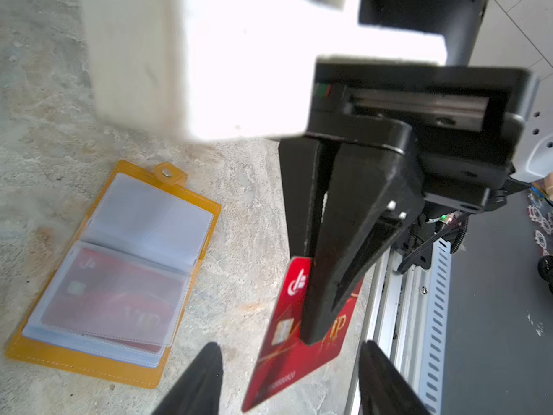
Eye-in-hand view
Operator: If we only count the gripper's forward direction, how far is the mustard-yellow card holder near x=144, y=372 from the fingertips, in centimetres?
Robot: 8.2cm
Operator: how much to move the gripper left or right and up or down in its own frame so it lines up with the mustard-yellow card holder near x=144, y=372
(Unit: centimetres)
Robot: 11.4cm left, 13.2cm down
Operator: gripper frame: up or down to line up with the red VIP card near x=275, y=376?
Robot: down
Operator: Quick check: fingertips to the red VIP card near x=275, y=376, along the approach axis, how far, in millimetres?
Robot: 8mm
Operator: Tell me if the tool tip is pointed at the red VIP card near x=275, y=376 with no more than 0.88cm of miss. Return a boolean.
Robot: false
